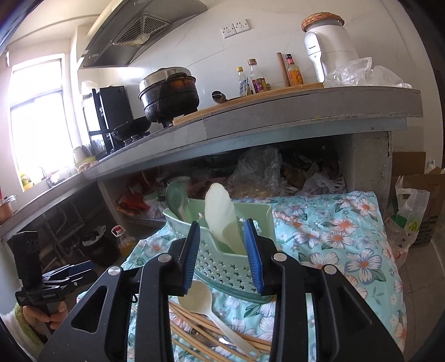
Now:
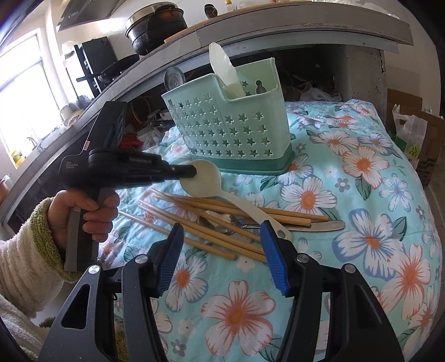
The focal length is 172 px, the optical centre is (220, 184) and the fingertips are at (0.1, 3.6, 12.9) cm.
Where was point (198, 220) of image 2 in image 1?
[190, 331]
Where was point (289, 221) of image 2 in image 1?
[261, 347]
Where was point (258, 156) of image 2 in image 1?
[246, 290]
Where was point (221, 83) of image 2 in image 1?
[215, 238]
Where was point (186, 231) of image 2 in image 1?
[180, 337]
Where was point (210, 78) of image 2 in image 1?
[205, 231]
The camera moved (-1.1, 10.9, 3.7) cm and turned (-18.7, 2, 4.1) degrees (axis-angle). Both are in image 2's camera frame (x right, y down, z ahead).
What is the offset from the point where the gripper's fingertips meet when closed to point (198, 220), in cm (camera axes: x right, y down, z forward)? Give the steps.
In image 1: (190, 331)
Lens distortion: too large to triangulate
Estimated depth ~ 21.0 cm
Right of the camera ~ -2.8 cm
Down from the camera ~ 4.5 cm
Offset = (right, down, depth) - fingertips = (-2.8, 4.5, 21.0) - (0.1, 3.6, 12.9) = (-2.9, 0.9, 8.1) cm
If I closed now, would that point be between the fingertips? no
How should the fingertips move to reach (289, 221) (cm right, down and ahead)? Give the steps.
In image 1: (261, 347)
Lens distortion: too large to triangulate
Estimated depth ~ 15.7 cm
Right of the camera ~ 6.9 cm
Down from the camera ~ 3.7 cm
Offset = (right, down, depth) - fingertips = (6.9, 3.7, 15.7) - (0.1, 3.6, 12.9) = (6.8, 0.1, 2.8) cm
If I closed now, would that point be between the fingertips? no
